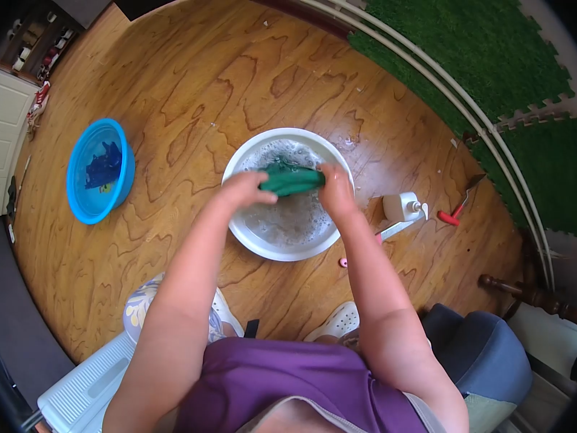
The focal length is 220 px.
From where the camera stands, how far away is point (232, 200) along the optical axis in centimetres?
36.5

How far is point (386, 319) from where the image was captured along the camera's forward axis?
0.288 metres

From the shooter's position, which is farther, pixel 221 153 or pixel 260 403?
pixel 221 153

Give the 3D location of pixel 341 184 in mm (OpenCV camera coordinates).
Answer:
(101, -61, 407)

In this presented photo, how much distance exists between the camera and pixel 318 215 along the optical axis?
0.603 m

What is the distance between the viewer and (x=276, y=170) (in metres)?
0.586

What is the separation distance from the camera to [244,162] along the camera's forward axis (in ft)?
1.907

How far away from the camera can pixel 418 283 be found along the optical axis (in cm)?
68.9

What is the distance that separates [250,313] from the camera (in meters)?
0.675

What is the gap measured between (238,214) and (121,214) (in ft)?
1.673

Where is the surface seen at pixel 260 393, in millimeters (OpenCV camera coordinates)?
(-29, 187, 176)

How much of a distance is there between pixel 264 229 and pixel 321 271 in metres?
0.234

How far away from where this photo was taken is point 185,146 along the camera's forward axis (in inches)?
25.73

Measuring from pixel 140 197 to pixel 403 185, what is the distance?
0.926 metres

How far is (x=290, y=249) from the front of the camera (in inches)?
21.56

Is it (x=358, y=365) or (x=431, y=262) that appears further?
(x=431, y=262)

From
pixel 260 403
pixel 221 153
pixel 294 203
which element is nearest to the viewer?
pixel 260 403

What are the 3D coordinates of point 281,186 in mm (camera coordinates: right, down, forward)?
(-14, -62, 459)

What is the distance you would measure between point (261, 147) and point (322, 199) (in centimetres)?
26.0

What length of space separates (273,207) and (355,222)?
0.266 m

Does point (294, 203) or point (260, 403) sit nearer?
point (260, 403)

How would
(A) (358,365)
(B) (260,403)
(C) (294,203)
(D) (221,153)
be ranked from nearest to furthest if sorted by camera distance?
(B) (260,403) → (A) (358,365) → (C) (294,203) → (D) (221,153)

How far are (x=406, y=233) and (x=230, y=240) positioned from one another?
579 mm
